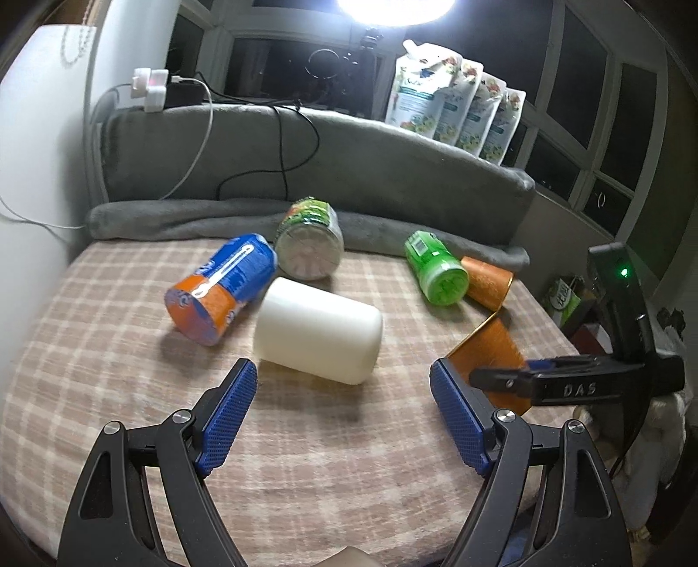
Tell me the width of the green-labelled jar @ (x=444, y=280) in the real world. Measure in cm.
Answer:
5.7 centimetres.
